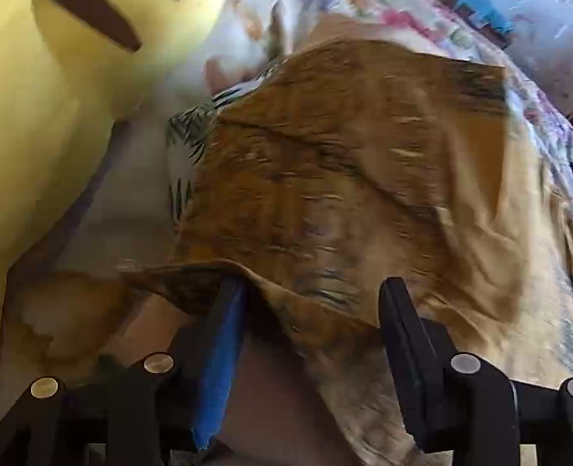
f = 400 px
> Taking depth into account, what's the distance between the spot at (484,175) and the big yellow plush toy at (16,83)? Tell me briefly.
Best guess: 9.5 in.
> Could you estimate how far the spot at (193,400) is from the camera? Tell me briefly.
About 2.9 in from the camera.
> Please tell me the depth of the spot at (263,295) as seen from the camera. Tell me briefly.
About 4.9 in.
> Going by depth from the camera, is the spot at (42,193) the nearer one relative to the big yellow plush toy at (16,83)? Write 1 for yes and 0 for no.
0
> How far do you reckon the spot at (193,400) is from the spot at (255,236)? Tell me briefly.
approx 3.1 in
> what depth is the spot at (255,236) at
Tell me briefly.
5.6 in.
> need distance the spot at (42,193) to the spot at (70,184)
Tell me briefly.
Straight line: 2.0 in.
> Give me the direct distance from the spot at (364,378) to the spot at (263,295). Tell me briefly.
1.7 in
